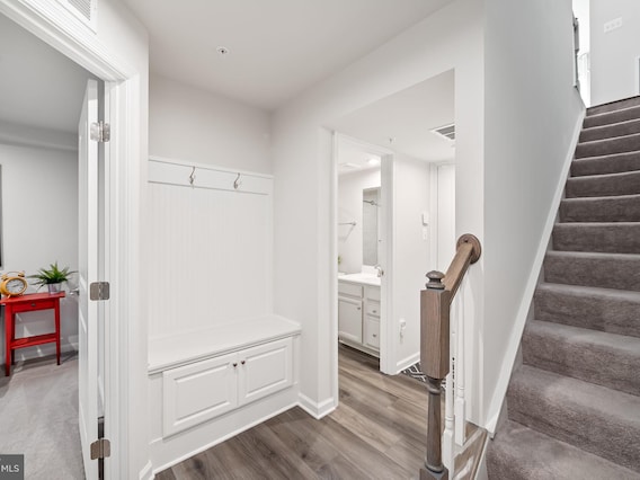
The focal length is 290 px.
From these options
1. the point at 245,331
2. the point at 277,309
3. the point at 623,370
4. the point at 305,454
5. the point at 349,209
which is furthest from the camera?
the point at 349,209

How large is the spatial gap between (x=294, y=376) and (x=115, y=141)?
2062 millimetres

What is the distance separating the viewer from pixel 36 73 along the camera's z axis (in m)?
1.98

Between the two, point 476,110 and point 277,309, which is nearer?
point 476,110

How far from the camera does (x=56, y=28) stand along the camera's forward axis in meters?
1.07

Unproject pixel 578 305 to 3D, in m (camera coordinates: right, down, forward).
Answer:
(1.42, 0.36, 1.67)

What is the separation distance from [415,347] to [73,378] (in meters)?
3.51

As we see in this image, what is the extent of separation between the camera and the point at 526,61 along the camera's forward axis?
1.87 meters

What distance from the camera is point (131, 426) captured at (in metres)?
1.43

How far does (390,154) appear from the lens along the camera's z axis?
114 inches

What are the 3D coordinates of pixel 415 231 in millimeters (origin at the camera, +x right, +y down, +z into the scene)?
(1021, -92, 3201)

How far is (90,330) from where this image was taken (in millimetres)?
1361

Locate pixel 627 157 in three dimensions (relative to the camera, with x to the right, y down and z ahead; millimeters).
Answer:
(2361, -640, 2361)

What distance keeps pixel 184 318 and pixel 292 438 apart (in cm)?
116

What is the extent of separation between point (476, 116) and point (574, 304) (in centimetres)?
120

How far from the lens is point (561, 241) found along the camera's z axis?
6.95ft

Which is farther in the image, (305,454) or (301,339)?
(301,339)

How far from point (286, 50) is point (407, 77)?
0.79 m

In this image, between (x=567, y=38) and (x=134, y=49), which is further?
(x=567, y=38)

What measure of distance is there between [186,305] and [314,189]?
4.39ft

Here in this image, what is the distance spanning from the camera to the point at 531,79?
76.0 inches

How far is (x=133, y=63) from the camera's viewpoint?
1.48 m

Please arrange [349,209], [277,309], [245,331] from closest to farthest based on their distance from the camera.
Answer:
1. [245,331]
2. [277,309]
3. [349,209]
